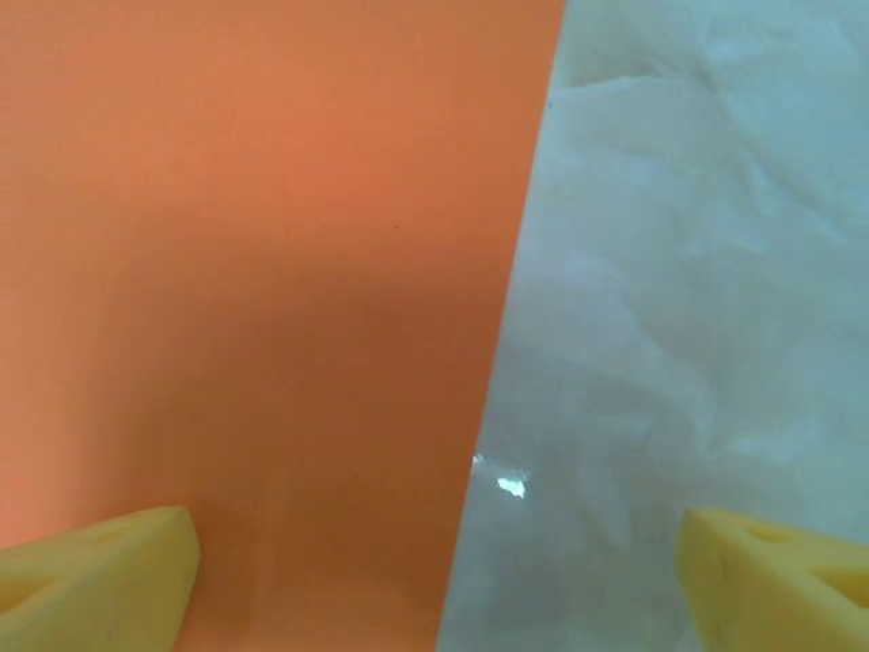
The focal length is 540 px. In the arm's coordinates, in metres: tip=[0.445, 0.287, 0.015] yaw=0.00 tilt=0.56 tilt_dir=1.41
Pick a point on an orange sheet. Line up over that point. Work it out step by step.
Orange sheet: pixel (264, 197)
Where the gripper would land: (436, 526)
Gap right in the image ~ -0.032 m
Gap up in the image ~ 0.060 m
Image right, in the arm's axes = (cos(yaw), sin(yaw)) = (cos(0.00), sin(0.00)) = (1.000, 0.000)
Image up, in the arm's axes = (-sin(yaw), cos(yaw)) = (0.000, 1.000)
Move = gap right * image right + gap up * image up = -0.032 * (1.000, 0.000) + 0.060 * (0.000, 1.000) = (-0.032, 0.060) m
Target = tip + move = (0.445, 0.287) + (-0.032, 0.060) = (0.413, 0.347) m
Length of the move = sqrt((-0.032)**2 + 0.060**2) = 0.068 m
Lined up already (within 0.02 m)? 0.068 >= 0.02, so no
